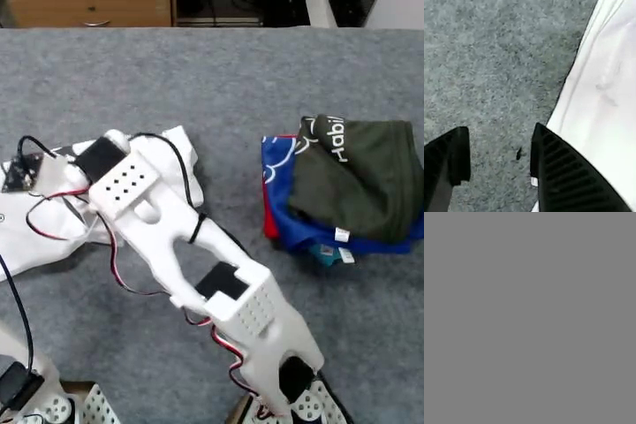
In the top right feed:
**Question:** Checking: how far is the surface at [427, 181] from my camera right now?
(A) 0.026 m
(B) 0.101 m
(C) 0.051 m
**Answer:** B

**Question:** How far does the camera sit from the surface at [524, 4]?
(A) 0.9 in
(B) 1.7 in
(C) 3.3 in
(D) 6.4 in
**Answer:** D

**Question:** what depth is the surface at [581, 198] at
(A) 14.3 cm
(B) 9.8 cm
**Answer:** B

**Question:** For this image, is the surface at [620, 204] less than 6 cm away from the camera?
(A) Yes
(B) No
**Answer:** B

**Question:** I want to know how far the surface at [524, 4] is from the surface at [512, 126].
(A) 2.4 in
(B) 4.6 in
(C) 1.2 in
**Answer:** A

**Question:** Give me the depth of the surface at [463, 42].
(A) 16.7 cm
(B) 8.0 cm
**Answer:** A

